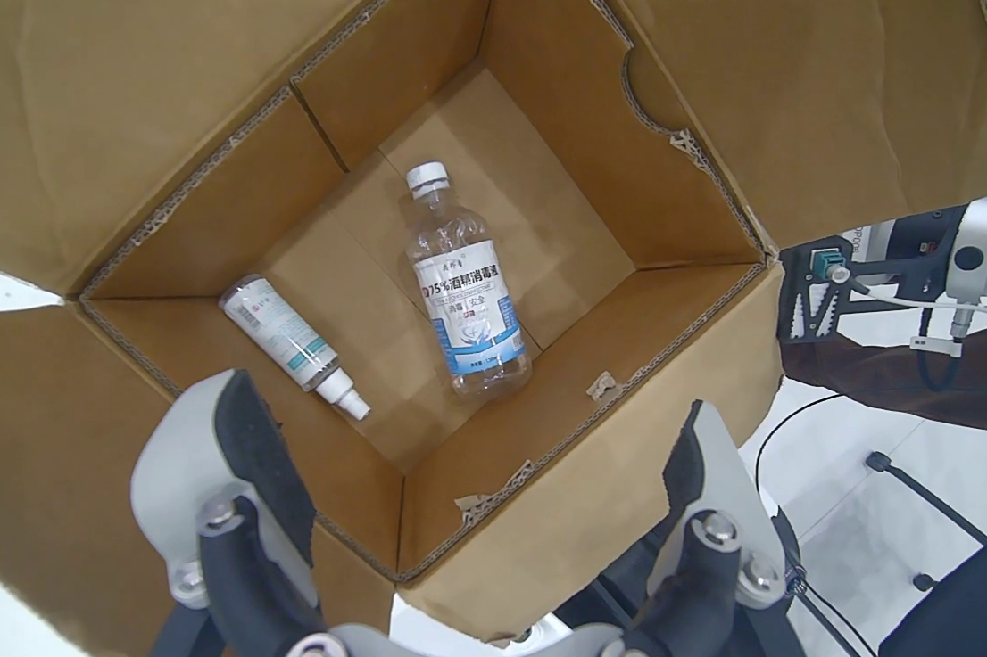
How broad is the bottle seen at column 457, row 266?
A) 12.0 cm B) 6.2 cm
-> B
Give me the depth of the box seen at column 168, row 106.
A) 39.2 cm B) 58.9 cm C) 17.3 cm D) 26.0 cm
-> C
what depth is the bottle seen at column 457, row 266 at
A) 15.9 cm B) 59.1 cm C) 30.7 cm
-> C
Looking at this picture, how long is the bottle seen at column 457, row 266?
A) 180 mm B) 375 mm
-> A
